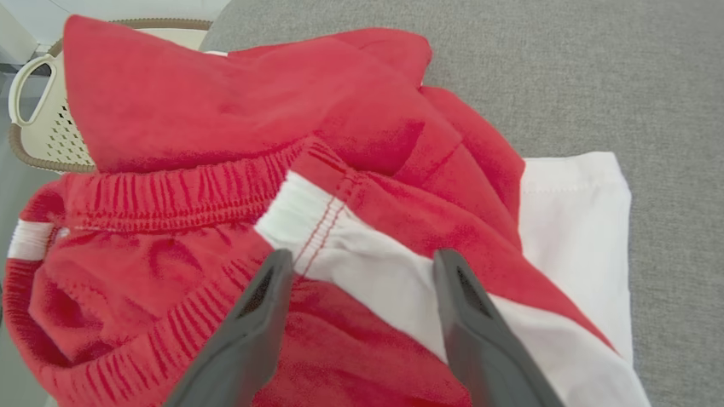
- the point at [39, 319]-to-point at [707, 77] depth gap: 7.2 centimetres
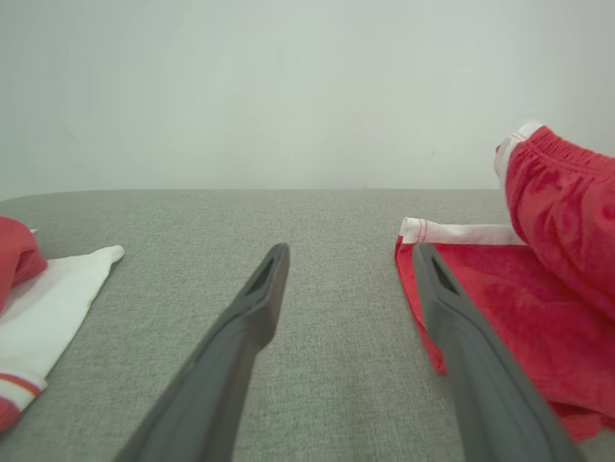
- the point at [400, 421]-to-point at [412, 173] depth gap: 39.8 centimetres
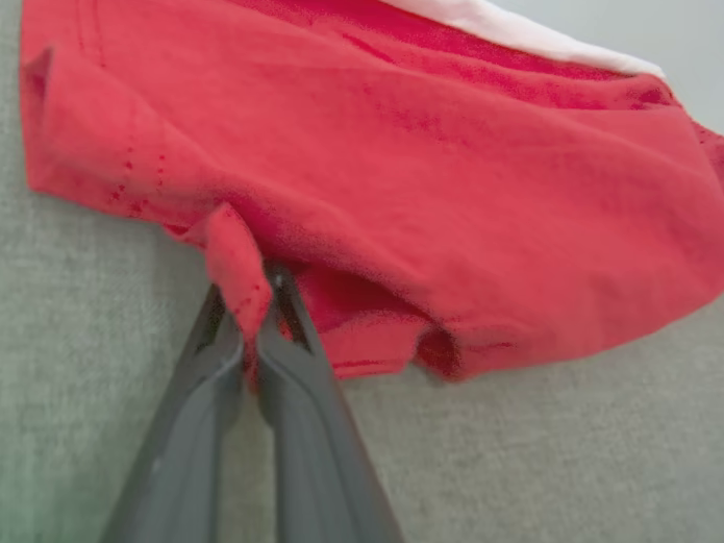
- the point at [260, 212]-to-point at [412, 250] depth gap: 2.2 centimetres
